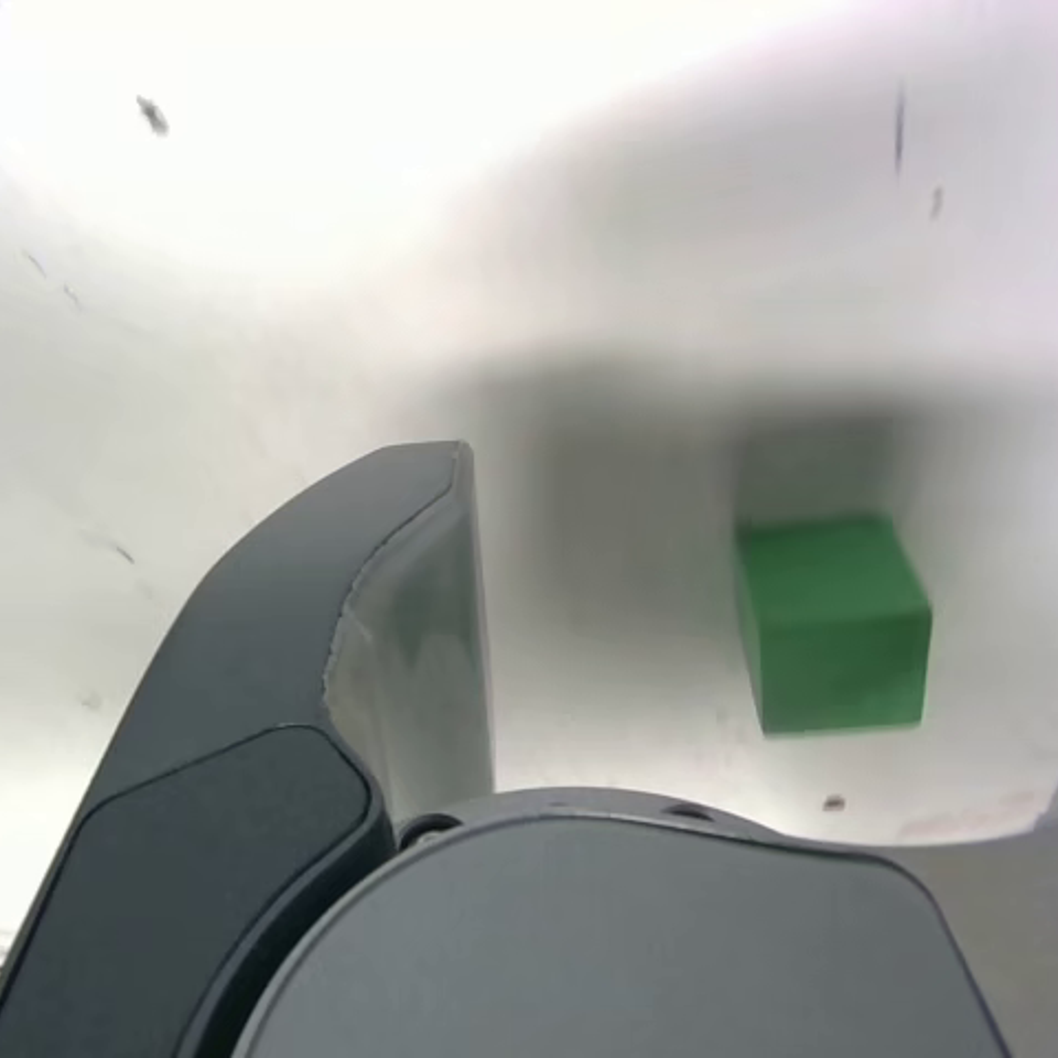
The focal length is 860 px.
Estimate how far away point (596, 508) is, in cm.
23.5
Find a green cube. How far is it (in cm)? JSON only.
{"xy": [834, 624], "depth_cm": 20.4}
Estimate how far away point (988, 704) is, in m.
0.264
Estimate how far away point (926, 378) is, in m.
0.204
